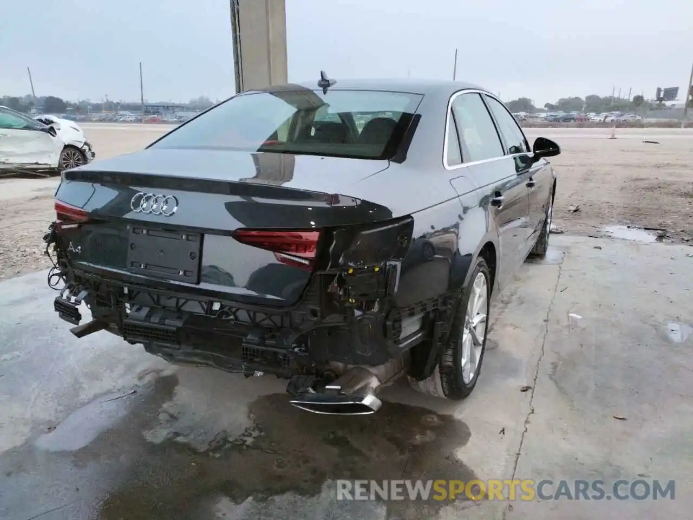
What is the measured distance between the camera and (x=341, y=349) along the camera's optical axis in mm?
2141

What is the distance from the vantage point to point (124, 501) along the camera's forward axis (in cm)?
229

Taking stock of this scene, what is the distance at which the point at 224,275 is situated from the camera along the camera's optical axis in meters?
2.13

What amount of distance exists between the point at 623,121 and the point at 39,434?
52264mm

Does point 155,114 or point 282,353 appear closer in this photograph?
point 282,353

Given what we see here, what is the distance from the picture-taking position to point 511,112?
4.58 meters

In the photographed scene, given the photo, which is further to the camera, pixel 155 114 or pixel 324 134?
pixel 155 114

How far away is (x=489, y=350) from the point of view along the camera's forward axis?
3.63 meters

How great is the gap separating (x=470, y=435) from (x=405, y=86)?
191 centimetres

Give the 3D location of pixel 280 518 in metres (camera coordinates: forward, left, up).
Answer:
(2.19, 0.26, -1.02)

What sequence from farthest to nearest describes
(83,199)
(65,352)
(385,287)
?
1. (65,352)
2. (83,199)
3. (385,287)

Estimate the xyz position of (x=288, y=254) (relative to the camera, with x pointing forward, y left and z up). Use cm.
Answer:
(201, 21, 2)

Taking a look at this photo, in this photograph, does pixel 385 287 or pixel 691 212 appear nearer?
pixel 385 287

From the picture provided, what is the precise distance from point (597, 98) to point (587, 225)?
72.6m

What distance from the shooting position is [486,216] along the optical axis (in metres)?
2.95

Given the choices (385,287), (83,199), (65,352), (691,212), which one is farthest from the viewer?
(691,212)

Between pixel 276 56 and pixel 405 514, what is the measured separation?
7317 mm

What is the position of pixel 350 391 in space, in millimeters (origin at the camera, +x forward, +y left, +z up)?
(2188, -16, -518)

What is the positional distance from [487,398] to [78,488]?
6.74 ft

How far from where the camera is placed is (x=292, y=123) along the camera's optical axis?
120 inches

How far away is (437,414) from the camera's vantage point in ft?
9.57

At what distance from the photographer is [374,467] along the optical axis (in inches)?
98.6

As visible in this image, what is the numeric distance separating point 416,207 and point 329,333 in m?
0.61
